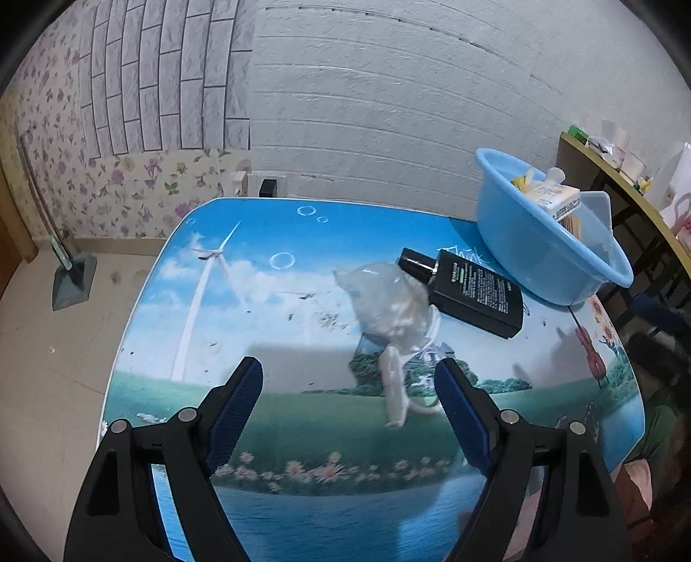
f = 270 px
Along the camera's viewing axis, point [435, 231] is 287 mm out.
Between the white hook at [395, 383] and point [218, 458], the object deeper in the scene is the white hook at [395, 383].
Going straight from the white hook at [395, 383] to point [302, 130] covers 644 mm.
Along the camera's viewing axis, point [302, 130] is 580 mm out.
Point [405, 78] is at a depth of 470 mm.
